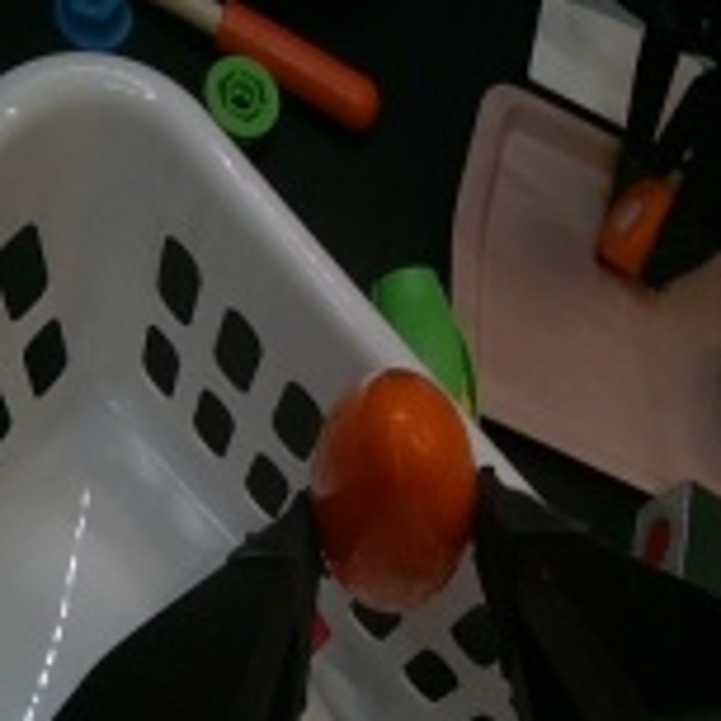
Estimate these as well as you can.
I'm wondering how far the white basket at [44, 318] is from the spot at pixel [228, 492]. About 77 mm
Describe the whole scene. A gripper with two dark fingers holds a shiny orange, egg-shaped object over the edge of a white plastic basket with diamond-shaped holes. Around the basket on a dark surface are a pale pink tray, a green object, a round green piece, a blue piece and a long orange item. Another dark object with an orange part is over the tray at the upper right.
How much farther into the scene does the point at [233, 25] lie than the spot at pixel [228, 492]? About 69 mm
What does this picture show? It shows a gripper holding a shiny orange, rounded object at the rim of a white basket, with a pink tray and colourful items nearby.
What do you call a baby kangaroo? A joey.
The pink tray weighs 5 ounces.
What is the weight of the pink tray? The pink tray weighs 5 ounces.
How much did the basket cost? Can't tell from the photo.
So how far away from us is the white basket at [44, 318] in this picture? About 230 mm
